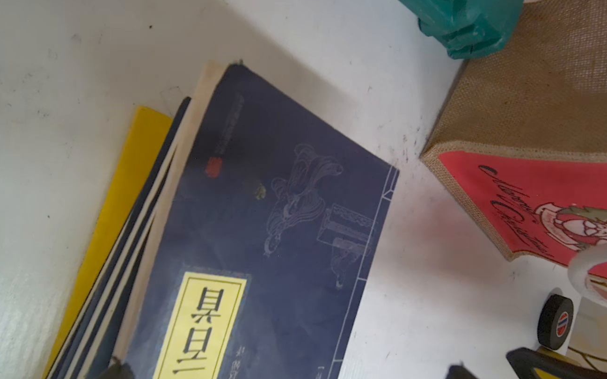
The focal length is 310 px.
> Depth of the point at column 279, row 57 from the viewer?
Approx. 9.1in.
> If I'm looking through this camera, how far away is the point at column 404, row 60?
Approx. 11.8in.
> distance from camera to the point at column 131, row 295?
Approx. 4.5in.
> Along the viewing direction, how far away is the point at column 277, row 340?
Approx. 6.3in.
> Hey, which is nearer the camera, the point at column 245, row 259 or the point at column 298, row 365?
The point at column 245, row 259.
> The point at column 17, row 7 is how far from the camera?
Approx. 6.0in.
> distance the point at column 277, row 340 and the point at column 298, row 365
Approx. 0.9in.
